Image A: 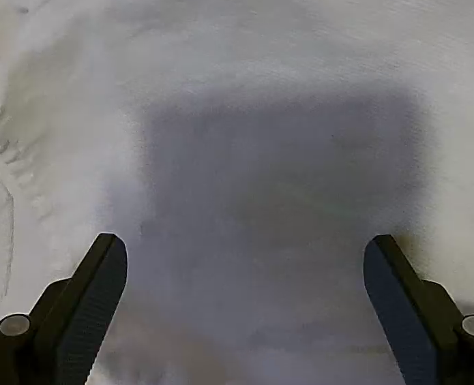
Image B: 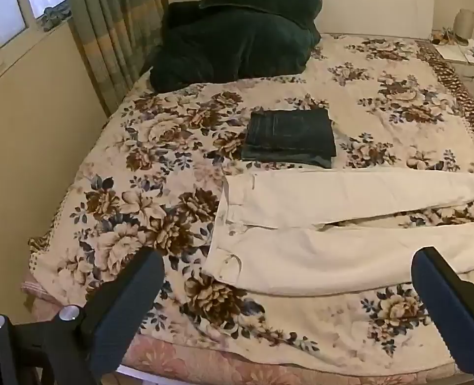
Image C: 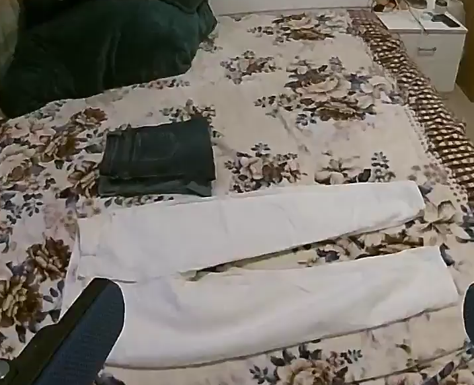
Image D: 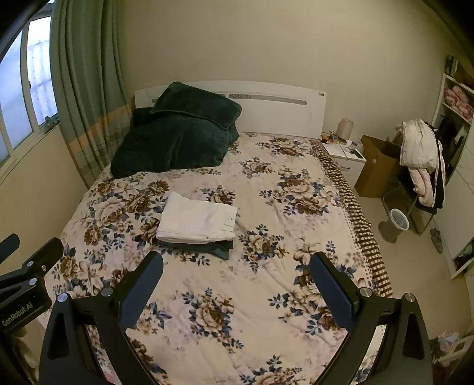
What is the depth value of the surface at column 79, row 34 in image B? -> 1.189 m
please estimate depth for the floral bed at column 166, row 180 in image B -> 1.004 m
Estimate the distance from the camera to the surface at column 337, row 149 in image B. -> 0.968 m
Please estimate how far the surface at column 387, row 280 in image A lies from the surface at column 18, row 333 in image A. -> 0.085 m
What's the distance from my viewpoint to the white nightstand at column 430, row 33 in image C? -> 1.634 m
